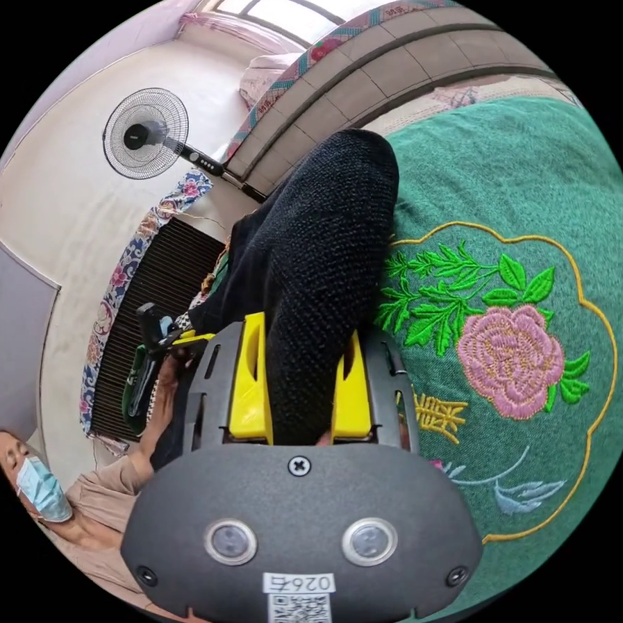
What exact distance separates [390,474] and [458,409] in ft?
0.309

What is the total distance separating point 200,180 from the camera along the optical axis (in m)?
1.239

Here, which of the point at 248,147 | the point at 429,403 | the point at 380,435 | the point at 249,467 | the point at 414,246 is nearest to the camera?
the point at 249,467

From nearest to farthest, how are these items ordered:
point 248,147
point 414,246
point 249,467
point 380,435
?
point 249,467, point 380,435, point 414,246, point 248,147

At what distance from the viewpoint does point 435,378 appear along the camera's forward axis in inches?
5.15

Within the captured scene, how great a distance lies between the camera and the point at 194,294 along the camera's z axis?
1.294 meters

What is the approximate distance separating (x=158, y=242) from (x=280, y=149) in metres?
1.042

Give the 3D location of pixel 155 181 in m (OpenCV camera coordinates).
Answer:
(-1.226, -1.045, 1.042)

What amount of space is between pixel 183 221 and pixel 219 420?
161.3 centimetres

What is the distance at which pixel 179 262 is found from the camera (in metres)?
1.198

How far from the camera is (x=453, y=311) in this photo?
0.139 metres

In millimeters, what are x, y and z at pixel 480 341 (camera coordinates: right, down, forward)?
(129, 21, 115)

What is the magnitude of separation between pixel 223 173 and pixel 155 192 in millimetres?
575

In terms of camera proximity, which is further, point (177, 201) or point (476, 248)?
point (177, 201)

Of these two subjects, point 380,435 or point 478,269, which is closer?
point 380,435

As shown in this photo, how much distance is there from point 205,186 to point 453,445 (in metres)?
1.895

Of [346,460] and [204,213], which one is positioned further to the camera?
[204,213]

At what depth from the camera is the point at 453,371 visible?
12.2 centimetres

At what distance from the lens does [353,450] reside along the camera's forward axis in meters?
0.065

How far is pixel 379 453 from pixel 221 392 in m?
0.084

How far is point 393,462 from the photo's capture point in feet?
0.194

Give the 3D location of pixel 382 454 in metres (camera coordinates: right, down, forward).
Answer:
(0.029, 0.057, 0.062)

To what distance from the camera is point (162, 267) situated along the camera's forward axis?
1113 millimetres
